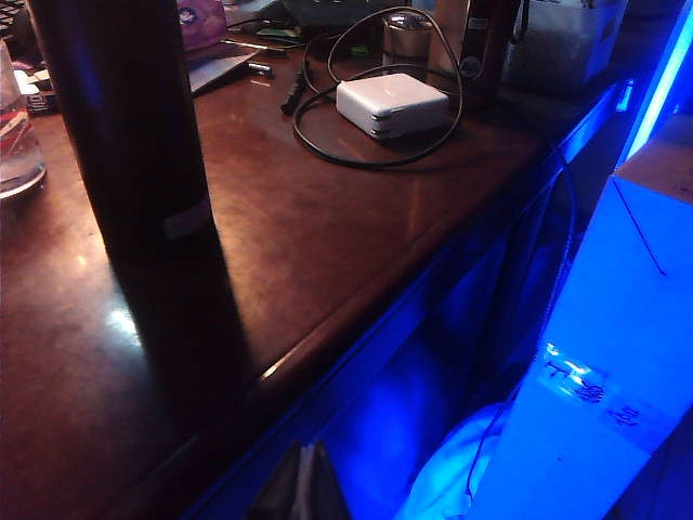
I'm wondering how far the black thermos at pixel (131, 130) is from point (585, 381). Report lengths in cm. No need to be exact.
39 centimeters.
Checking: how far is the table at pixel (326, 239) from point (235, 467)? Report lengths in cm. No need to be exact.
15 centimeters.
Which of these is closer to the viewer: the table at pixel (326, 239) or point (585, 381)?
The table at pixel (326, 239).
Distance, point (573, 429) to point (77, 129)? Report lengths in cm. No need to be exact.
45 centimeters.
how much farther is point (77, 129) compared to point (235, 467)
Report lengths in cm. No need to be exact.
3 centimeters.
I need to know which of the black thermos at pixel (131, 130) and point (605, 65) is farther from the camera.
Point (605, 65).
